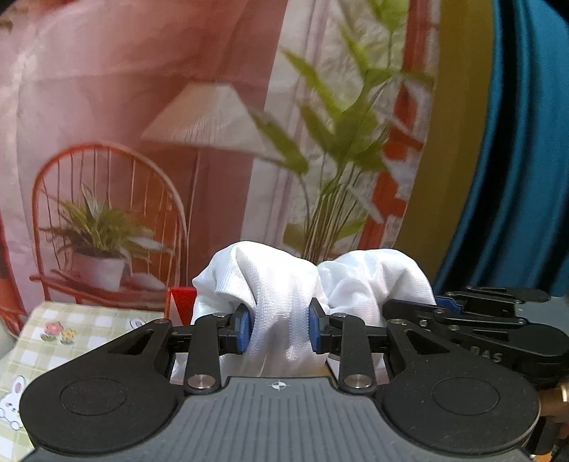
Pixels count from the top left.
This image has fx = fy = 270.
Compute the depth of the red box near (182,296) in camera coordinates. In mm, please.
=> Around 362 millimeters.
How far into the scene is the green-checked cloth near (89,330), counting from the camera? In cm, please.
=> The depth is 37.2 centimeters.
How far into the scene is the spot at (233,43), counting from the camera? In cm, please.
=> 38.1 centimeters, roughly.
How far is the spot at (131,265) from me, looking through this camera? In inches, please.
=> It's roughly 20.5 inches from the lens.
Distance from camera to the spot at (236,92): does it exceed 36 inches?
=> No.
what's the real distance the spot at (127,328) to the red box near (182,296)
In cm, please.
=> Around 16.6 centimeters, point to point.
